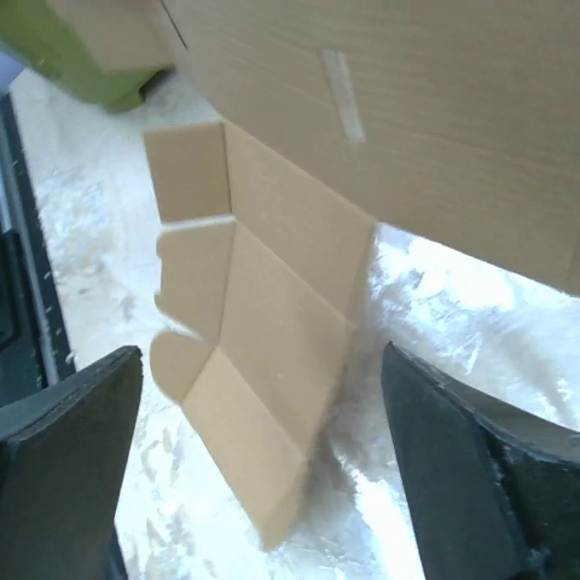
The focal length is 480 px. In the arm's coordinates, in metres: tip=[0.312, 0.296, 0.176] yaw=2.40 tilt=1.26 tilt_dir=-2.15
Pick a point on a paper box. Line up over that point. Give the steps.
Paper box: at (264, 283)
Going straight down, the gripper lands at: (381, 407)
Error right in the image ≈ -0.041 m
Error up in the image ≈ 0.061 m
Image right, in the arm's axes = (cos(yaw), sin(yaw)) = (cos(2.40), sin(2.40)) = (-0.737, 0.675)
Image up, in the arm's axes = (-sin(yaw), cos(yaw)) = (-0.675, -0.737)
Move = error right × image right + error up × image up = -0.041 × (-0.737, 0.675) + 0.061 × (-0.675, -0.737) = (-0.011, -0.073) m
New position = tip + move = (0.312, 0.296) + (-0.011, -0.073) = (0.301, 0.223) m
Length of the move = √((-0.011)² + (-0.073)²) = 0.074 m
Lined up already (within 0.02 m)? 0.074 ≥ 0.02, so no
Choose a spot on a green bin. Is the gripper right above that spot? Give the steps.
Green bin: at (25, 29)
Going straight down, the gripper lands at: (381, 407)
Error right in the image ≈ -0.212 m
Error up in the image ≈ 0.277 m
Image right, in the arm's axes = (cos(yaw), sin(yaw)) = (cos(2.40), sin(2.40)) = (-0.737, 0.675)
Image up, in the arm's axes = (-sin(yaw), cos(yaw)) = (-0.675, -0.737)
Move = error right × image right + error up × image up = -0.212 × (-0.737, 0.675) + 0.277 × (-0.675, -0.737) = (-0.031, -0.347) m
New position = tip + move = (0.312, 0.296) + (-0.031, -0.347) = (0.281, -0.051) m
Length of the move = √((-0.031)² + (-0.347)²) = 0.348 m
Lined up (within 0.02 m)? 0.348 ≥ 0.02, so no
